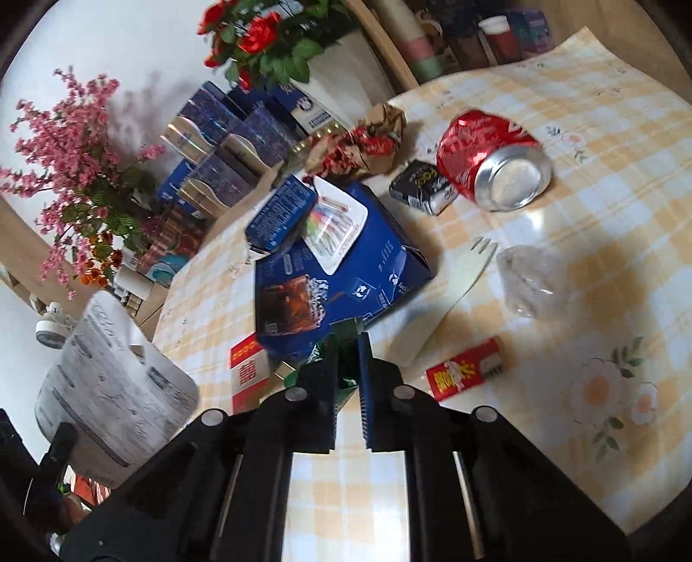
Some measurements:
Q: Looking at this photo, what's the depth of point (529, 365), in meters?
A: 0.123 meters
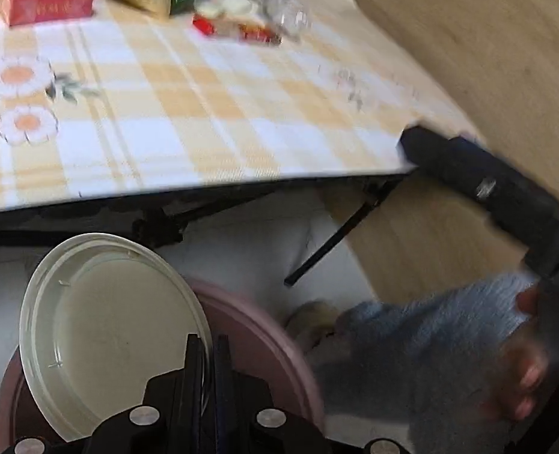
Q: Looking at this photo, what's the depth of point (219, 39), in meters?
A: 0.254 meters
